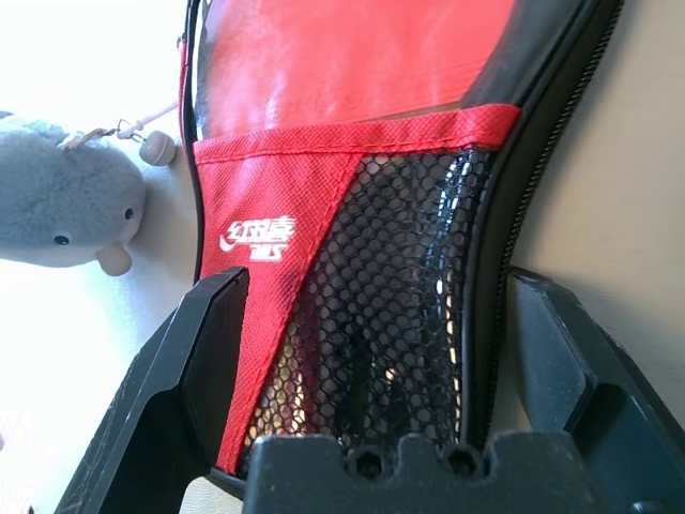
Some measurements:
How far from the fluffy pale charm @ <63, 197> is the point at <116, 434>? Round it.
6 inches
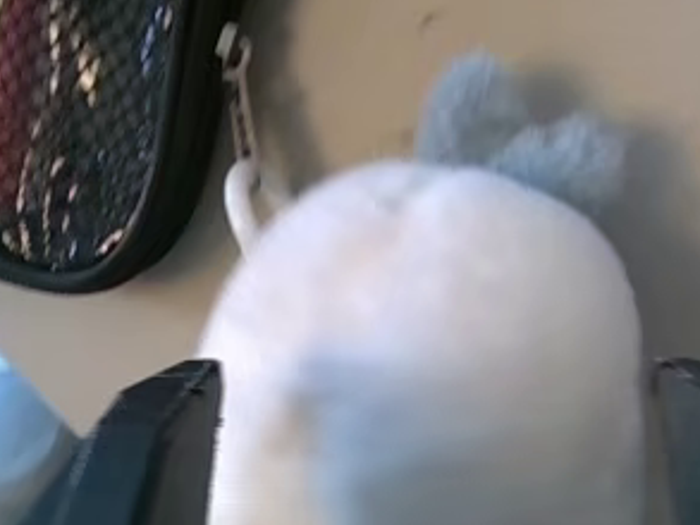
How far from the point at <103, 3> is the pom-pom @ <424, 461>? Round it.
5 inches
